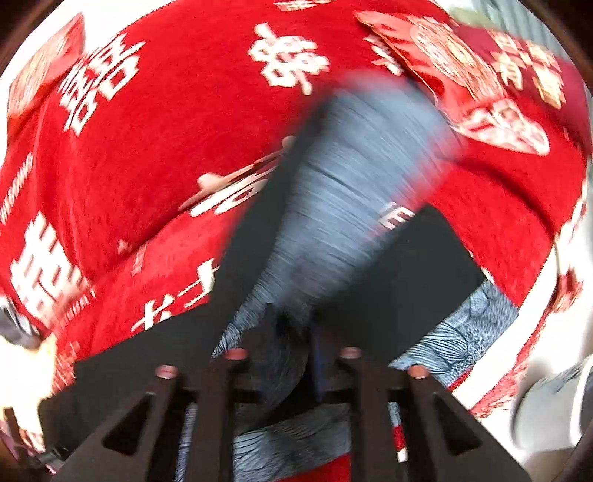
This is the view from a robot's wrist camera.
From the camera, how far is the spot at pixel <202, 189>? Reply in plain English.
The z-distance from the camera to the spot at pixel <202, 189> is 17.5 inches.
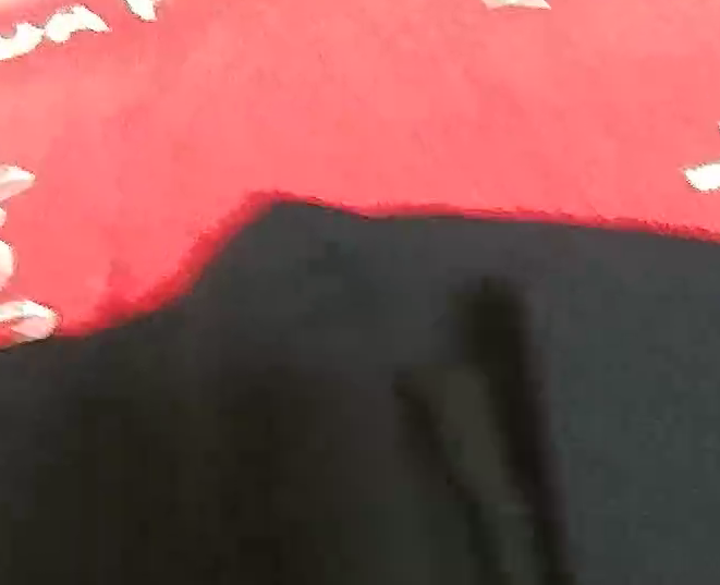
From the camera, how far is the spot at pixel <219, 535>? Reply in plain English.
The z-distance from the camera to the spot at pixel <219, 535> is 5.7 inches.
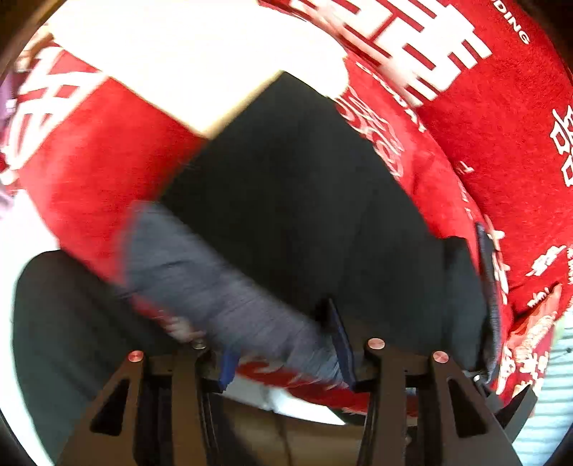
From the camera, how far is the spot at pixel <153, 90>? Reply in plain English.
The z-distance from the camera to the spot at pixel <153, 90> is 4.3 inches.
